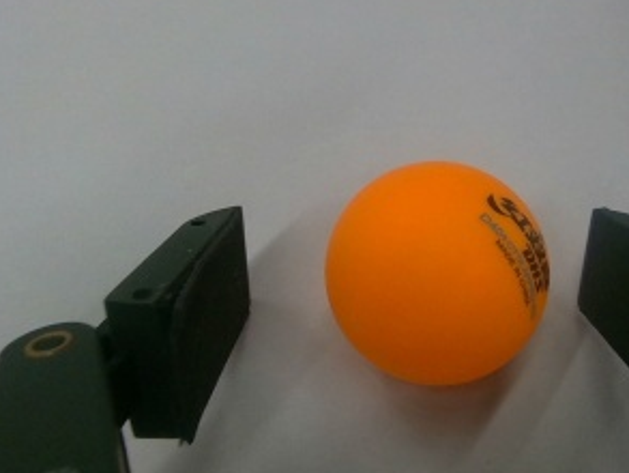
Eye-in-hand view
Prompt: Camera distance of the spot at pixel (312, 56) (mm)?
Response: 141 mm

Prompt: As seen in the photo, which lies farther from the camera: the spot at pixel (280, 420) or the spot at pixel (441, 84)?
Response: The spot at pixel (441, 84)

Prompt: I need to know which of the spot at pixel (612, 420) and the spot at pixel (473, 261) is farther from the camera.
Response: The spot at pixel (612, 420)

